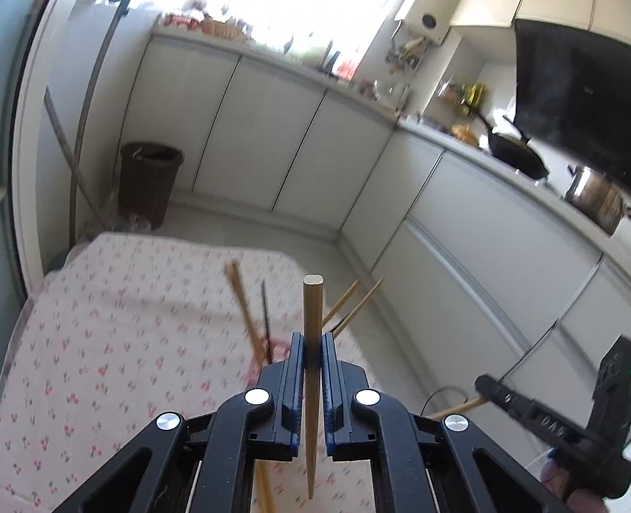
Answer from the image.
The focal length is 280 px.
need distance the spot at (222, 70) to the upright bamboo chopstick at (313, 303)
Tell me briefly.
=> roughly 117.9 cm
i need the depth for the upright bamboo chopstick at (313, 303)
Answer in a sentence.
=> I'd estimate 11.4 cm.
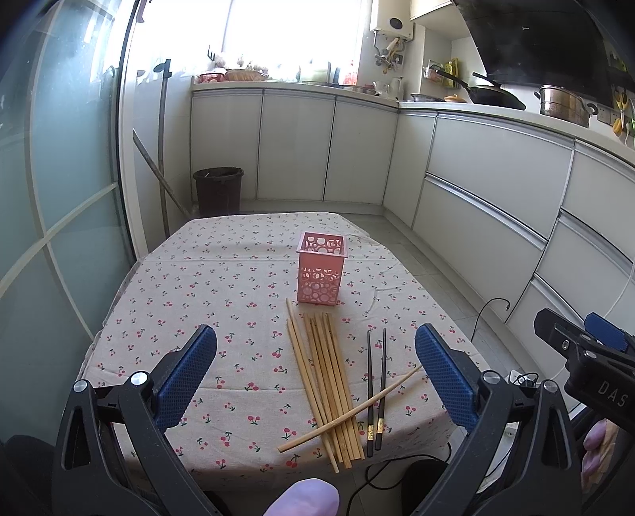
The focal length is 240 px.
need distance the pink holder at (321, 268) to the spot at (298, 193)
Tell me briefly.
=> roughly 112.9 cm
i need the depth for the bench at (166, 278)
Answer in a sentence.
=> I'd estimate 42.2 cm.
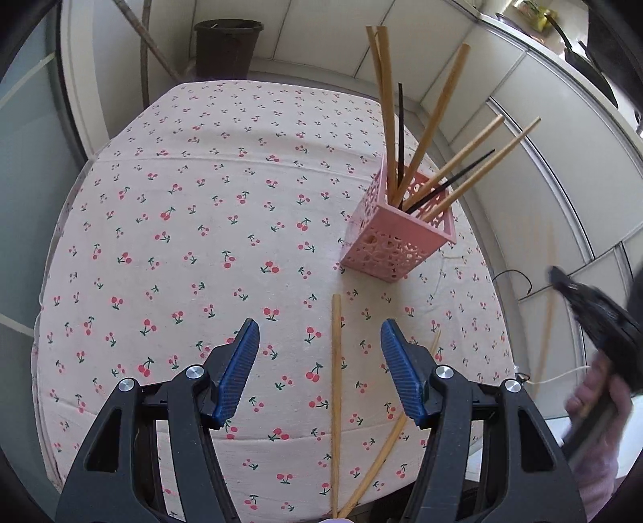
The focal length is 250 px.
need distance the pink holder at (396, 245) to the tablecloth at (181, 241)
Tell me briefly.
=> roughly 20.5 cm
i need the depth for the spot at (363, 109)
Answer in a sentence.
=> I'd estimate 43.5 cm.
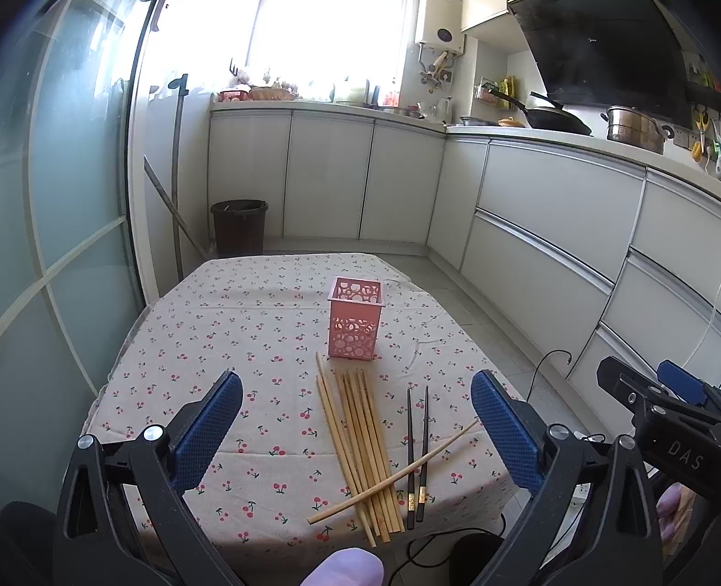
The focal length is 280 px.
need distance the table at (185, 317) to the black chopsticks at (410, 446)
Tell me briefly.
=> roughly 43.0 cm
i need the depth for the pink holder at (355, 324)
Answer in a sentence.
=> I'd estimate 38.9 cm.
